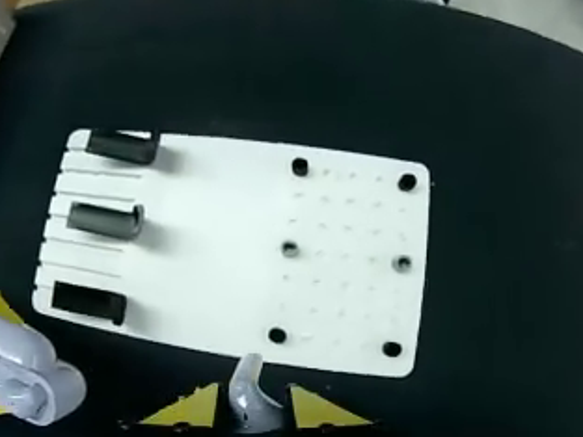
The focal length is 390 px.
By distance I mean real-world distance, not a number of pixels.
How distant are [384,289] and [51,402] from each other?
22.0 cm

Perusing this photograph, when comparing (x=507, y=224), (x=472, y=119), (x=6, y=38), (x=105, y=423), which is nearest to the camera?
(x=105, y=423)

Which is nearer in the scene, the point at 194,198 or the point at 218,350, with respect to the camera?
the point at 218,350

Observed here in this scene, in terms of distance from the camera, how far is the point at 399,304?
0.267 meters

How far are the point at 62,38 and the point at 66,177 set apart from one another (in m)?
0.178

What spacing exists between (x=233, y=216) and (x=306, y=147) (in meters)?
0.075

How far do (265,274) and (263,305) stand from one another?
2.2 centimetres

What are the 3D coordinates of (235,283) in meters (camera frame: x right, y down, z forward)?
(-0.039, 0.046, 0.270)

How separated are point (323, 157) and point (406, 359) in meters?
0.160

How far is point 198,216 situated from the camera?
281 mm

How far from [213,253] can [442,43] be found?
0.284 meters

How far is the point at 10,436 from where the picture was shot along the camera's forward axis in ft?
0.792

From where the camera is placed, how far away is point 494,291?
0.277 metres

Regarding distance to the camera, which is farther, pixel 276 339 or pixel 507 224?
pixel 507 224

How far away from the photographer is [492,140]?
30.7 cm

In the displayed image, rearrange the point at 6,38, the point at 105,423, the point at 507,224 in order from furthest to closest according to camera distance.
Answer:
the point at 6,38, the point at 507,224, the point at 105,423

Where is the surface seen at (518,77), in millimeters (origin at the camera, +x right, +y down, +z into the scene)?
(226, -141, 324)

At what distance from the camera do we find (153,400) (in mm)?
256

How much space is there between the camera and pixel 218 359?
264 millimetres

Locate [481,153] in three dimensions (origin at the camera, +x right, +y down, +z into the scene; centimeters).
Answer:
(16.2, -5.6, 30.3)

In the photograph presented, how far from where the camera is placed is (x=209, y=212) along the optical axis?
0.282 m

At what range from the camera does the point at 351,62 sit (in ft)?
1.059

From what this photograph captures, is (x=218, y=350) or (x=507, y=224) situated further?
(x=507, y=224)
